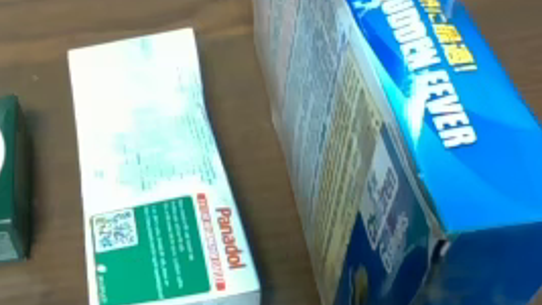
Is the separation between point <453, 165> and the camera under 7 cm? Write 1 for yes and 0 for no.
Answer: 0
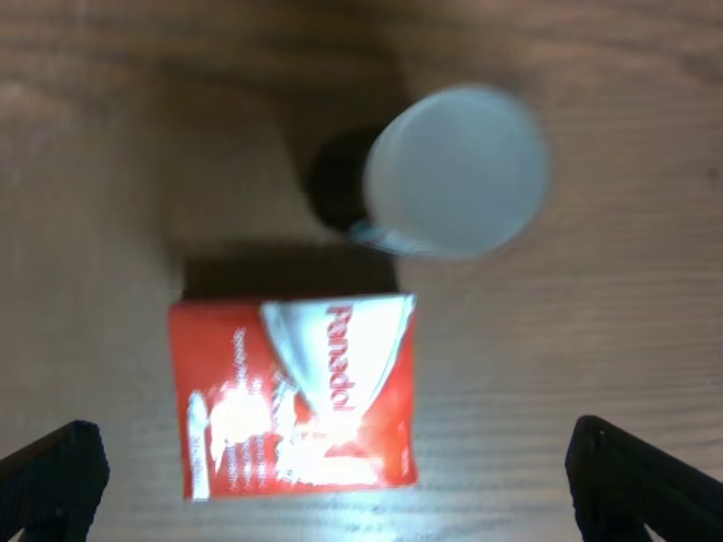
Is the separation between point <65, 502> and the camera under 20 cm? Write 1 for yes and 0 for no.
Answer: 1
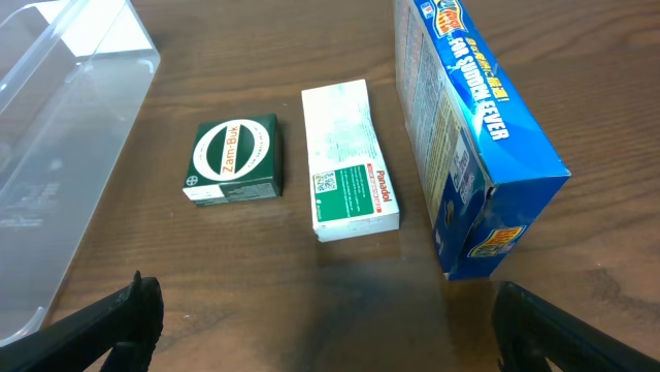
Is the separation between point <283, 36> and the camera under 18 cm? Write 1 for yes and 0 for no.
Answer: 0
